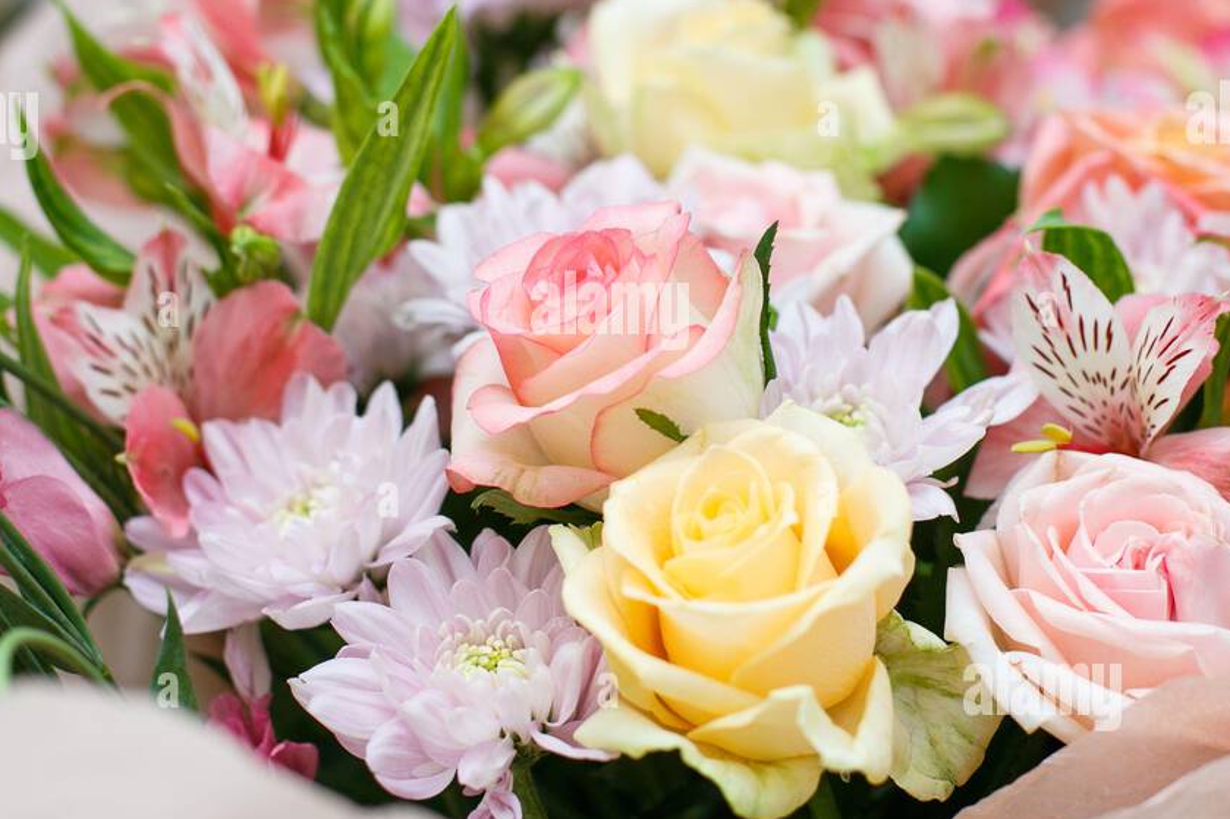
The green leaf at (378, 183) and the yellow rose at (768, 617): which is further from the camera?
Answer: The green leaf.
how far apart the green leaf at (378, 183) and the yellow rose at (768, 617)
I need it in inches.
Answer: Around 5 inches.
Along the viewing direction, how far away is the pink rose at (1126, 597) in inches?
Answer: Around 14 inches.
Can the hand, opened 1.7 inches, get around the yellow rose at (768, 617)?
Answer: Nope.
